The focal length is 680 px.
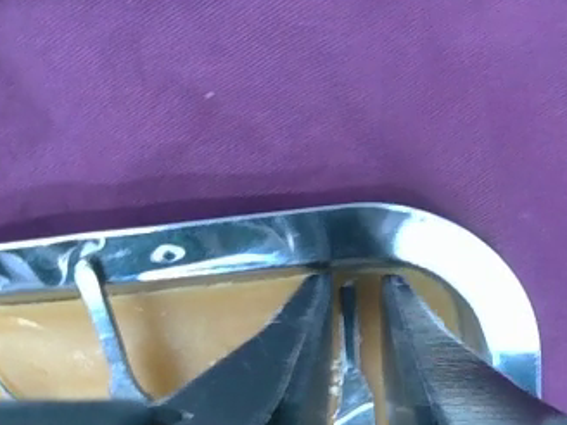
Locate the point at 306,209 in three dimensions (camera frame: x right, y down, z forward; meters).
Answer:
(0.005, -0.001, 0.142)

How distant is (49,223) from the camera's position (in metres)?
0.154

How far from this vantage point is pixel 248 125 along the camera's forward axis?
0.472 feet

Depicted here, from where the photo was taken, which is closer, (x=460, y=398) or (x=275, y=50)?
(x=460, y=398)

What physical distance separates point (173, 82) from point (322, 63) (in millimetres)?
31

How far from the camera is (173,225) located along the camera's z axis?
145mm

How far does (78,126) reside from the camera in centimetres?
14.6

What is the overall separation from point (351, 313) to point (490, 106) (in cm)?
5.4

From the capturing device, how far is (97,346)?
16.0 centimetres

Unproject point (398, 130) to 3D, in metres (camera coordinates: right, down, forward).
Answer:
(0.024, -0.017, 0.142)

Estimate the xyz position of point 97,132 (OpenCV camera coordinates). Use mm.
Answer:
(-38, -17, 147)

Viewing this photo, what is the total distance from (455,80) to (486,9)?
0.015 m

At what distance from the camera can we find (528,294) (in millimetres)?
151

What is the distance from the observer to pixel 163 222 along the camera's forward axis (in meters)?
0.152

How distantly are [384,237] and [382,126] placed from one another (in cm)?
2.3

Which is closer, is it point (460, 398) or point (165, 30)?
point (460, 398)

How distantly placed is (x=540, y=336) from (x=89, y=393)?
4.19 inches

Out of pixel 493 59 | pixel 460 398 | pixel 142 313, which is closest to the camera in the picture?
pixel 460 398

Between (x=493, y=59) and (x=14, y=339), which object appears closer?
(x=493, y=59)

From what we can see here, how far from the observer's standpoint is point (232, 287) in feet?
0.507

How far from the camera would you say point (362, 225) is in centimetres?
14.1

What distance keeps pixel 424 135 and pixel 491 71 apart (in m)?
0.019

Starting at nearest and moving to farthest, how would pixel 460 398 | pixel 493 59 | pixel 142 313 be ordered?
1. pixel 460 398
2. pixel 493 59
3. pixel 142 313
